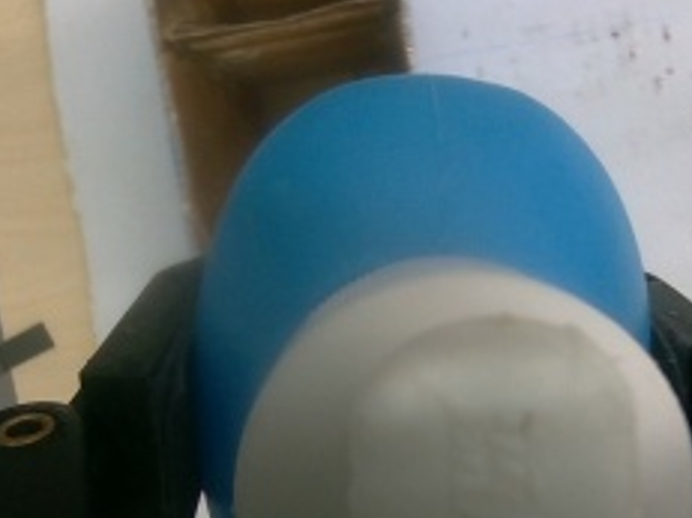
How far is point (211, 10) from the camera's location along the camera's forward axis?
33.6 centimetres

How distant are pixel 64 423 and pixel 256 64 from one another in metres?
0.305

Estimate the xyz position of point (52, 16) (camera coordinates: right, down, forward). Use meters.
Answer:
(-0.202, -0.167, 0.441)

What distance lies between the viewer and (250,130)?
38.7cm

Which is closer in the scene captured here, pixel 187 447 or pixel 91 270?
pixel 187 447

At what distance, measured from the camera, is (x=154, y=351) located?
80 millimetres

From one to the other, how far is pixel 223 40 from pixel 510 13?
0.207m

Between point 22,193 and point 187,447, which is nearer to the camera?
point 187,447

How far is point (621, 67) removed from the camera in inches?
16.42

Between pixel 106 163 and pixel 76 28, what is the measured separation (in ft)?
0.306

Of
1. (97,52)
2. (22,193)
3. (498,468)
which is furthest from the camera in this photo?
(22,193)

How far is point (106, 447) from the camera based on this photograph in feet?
0.246

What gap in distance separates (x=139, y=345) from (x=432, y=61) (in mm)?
377

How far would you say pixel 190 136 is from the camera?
11.19 inches

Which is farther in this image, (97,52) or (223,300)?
(97,52)

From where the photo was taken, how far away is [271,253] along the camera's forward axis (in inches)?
3.20

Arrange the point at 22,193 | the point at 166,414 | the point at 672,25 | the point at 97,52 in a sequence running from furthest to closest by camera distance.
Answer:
the point at 22,193 → the point at 97,52 → the point at 672,25 → the point at 166,414

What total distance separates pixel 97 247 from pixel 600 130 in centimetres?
35.1

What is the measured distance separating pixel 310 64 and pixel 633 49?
21.0cm

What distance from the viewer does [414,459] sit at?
0.056 metres

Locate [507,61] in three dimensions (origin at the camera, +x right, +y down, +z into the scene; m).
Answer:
(0.104, -0.127, 0.420)

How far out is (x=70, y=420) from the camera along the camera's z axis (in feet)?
0.236

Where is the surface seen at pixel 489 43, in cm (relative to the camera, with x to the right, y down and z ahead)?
(9.2, -13.9, 41.9)
